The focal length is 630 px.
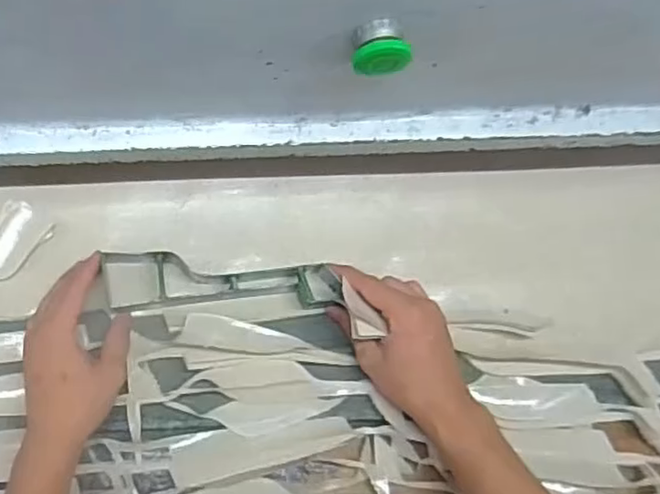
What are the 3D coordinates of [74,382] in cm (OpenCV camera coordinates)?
(-19.6, 10.4, 46.6)

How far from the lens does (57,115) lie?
0.69 meters

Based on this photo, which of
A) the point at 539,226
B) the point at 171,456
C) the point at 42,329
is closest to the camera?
the point at 42,329

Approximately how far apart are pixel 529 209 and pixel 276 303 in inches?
10.59

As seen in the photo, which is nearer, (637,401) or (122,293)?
(122,293)

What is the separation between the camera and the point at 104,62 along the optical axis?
2.288ft

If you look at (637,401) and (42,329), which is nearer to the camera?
(42,329)

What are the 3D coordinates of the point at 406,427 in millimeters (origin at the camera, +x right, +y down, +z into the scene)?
(56, 147, 567)

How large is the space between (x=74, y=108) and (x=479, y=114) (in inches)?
17.63

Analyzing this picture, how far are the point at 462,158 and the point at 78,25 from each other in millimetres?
442

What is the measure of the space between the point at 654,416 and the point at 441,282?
19.2 cm

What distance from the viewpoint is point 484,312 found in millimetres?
620

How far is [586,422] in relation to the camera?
0.60m

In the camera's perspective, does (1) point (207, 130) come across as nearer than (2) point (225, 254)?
Yes

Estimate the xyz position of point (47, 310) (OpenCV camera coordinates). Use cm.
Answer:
(-23.4, 5.4, 49.4)

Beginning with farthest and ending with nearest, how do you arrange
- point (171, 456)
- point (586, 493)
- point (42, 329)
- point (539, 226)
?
point (539, 226) → point (586, 493) → point (171, 456) → point (42, 329)

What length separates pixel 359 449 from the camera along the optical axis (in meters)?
0.57

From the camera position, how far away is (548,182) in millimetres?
679

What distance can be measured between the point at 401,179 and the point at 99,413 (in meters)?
0.35

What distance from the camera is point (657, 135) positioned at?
0.61 metres

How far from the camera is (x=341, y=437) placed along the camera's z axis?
0.55 meters

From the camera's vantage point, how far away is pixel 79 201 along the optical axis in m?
0.56

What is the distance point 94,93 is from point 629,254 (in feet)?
1.93
